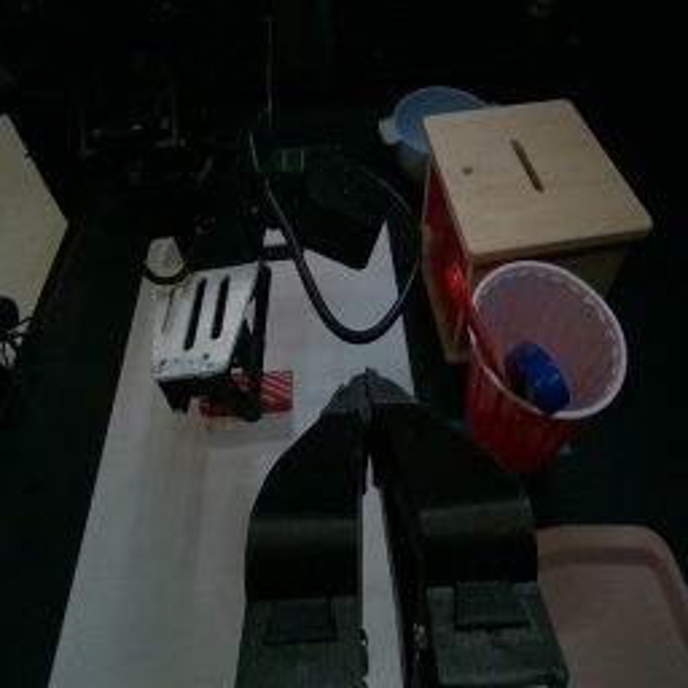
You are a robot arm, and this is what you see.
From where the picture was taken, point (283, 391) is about thirty-seven centimetres away.
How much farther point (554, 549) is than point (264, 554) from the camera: twenty-four centimetres.
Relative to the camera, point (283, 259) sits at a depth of forty-eight centimetres.
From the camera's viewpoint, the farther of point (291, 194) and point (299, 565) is point (291, 194).
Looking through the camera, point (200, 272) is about twenty-five centimetres away.
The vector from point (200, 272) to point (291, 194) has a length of six centimetres.
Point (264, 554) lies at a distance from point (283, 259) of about forty-three centimetres.
